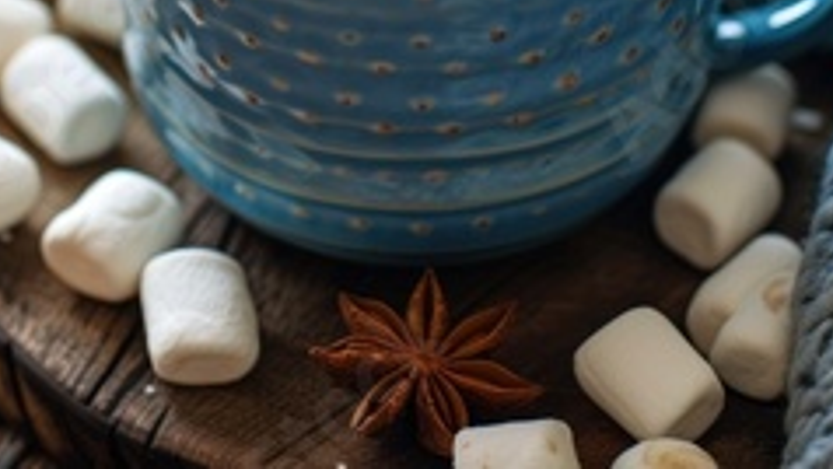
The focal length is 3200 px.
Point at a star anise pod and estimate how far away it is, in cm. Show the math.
Position in the image: (421, 362)
Edges: (313, 348), (537, 386)
Span in the image = √((537 − 313)² + (386 − 348)²) = 227 px
Physical span ≈ 3.5 cm
Depth = focal length × physical span ÷ span in the image = 3200 × 3.5 ÷ 227 = 49.3 cm
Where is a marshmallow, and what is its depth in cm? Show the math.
Position in the image: (649, 376)
Edges: (589, 337), (712, 421)
Span in the image = √((712 − 589)² + (421 − 337)²) = 149 px
Physical span ≈ 2.2 cm
Depth = focal length × physical span ÷ span in the image = 3200 × 2.2 ÷ 149 = 47.2 cm
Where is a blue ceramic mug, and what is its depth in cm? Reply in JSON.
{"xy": [456, 5], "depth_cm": 46.5}
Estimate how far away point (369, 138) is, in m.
0.485
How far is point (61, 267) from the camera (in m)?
0.519
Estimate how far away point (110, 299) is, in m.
0.516
